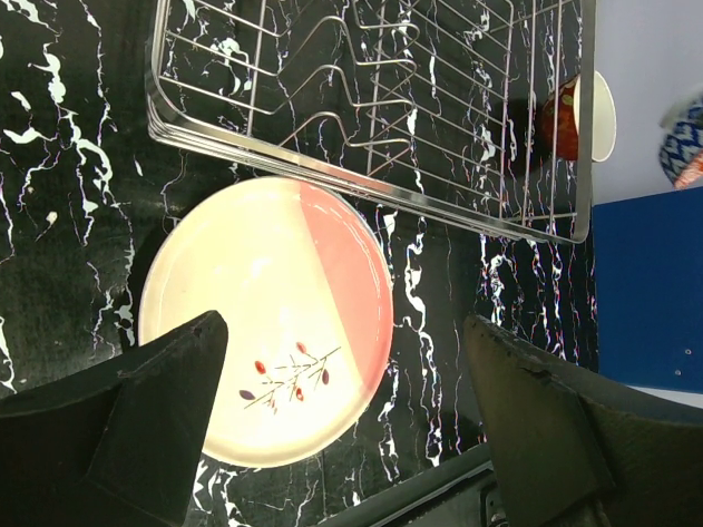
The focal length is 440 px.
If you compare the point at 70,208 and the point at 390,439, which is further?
the point at 390,439

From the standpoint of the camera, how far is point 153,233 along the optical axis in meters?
0.291

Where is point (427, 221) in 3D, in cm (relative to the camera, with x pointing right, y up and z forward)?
(7.8, 4.4, 44.9)

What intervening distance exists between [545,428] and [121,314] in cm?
26.7

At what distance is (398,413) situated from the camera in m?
0.419

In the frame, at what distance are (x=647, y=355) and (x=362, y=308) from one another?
1.666 ft

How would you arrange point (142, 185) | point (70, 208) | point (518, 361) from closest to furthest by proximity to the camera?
1. point (518, 361)
2. point (70, 208)
3. point (142, 185)

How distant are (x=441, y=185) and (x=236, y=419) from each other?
0.309m

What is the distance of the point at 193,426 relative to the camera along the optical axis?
4.63 inches

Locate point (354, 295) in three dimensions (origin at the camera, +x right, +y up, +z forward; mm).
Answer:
(3, -27, 368)

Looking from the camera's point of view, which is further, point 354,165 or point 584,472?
point 354,165

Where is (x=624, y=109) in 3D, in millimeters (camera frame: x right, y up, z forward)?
(443, 250, 700)

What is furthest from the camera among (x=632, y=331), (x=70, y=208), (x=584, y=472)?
(x=632, y=331)

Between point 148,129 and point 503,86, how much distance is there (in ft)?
1.432

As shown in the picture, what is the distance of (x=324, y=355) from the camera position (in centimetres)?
34.6

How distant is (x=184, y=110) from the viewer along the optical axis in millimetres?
305

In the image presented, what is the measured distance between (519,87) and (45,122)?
0.522m

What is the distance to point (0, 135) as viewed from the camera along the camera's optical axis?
0.244m

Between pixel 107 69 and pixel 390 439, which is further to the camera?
pixel 390 439

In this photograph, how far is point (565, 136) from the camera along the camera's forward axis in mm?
538

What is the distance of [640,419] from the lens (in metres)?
0.063

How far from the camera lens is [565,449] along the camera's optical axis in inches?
3.20

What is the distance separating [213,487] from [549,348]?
466 millimetres
